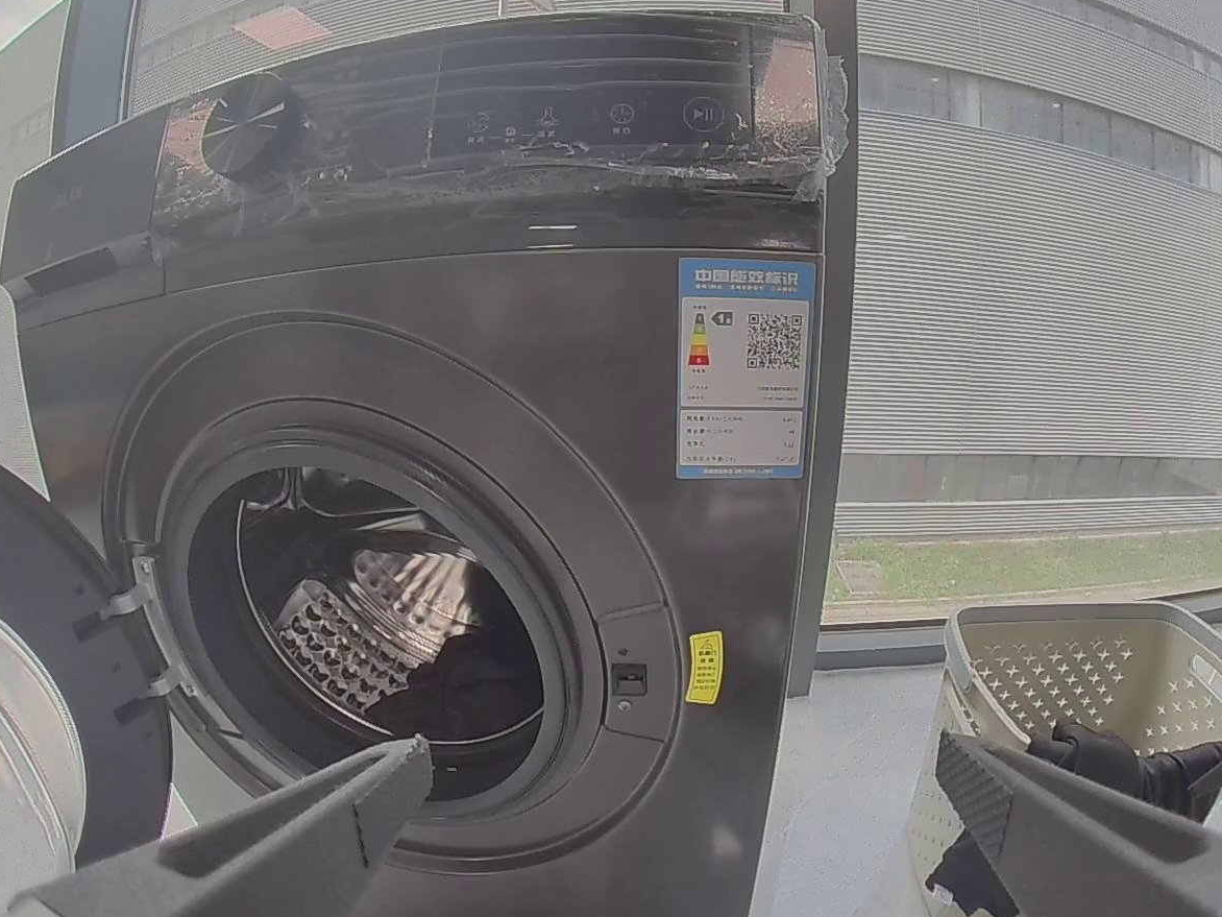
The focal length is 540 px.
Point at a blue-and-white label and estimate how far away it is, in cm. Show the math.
Location: (746, 314)
Opposite edges: (740, 477), (748, 259)
Apparent size = √((748 - 740)² + (477 - 259)²) = 218 px
Actual size ≈ 11.0 cm
Distance = focal length × actual size / apparent size = 540 × 11.0 / 218 = 27.2 cm
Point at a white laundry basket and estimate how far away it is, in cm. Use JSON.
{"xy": [1148, 675], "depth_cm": 57.4}
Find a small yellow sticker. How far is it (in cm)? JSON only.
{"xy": [704, 681], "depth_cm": 32.2}
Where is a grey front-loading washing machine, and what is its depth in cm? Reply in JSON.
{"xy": [418, 358], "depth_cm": 26.4}
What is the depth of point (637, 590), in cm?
30.8
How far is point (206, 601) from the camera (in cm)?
33.8
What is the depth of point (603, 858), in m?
0.381
